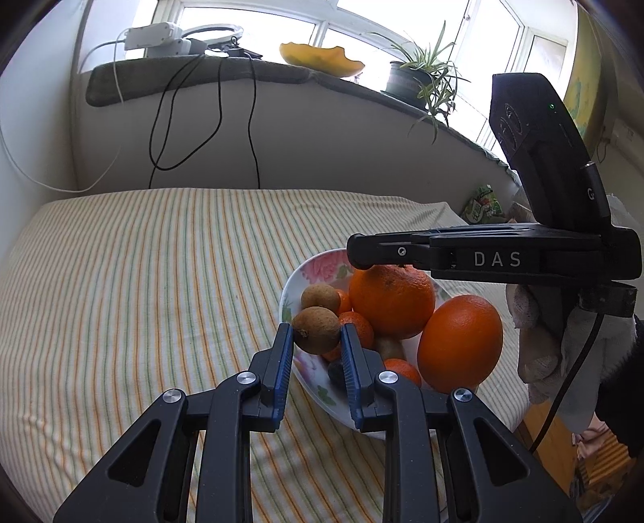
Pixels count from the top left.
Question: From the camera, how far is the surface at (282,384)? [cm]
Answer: 8 cm

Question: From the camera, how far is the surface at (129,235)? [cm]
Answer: 21 cm

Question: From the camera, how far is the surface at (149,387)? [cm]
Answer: 12 cm

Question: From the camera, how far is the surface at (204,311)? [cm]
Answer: 18 cm

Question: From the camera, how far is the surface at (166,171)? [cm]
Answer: 35 cm

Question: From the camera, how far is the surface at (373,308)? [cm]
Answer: 17 cm

